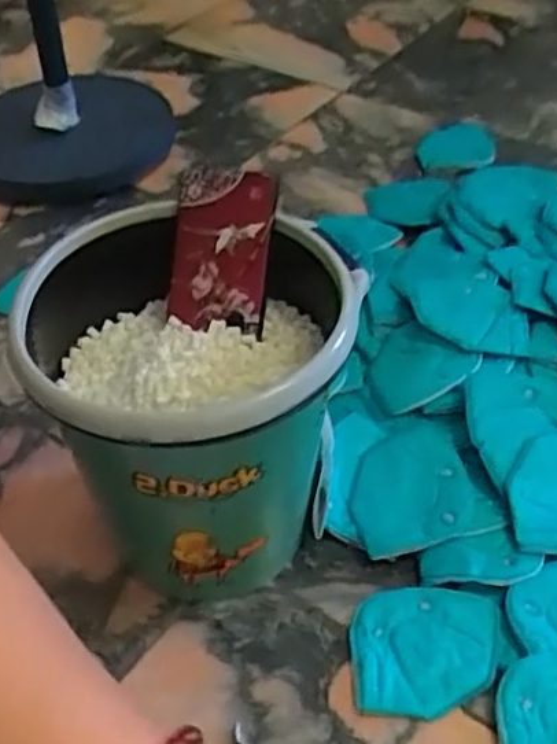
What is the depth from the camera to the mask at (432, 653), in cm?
66.0
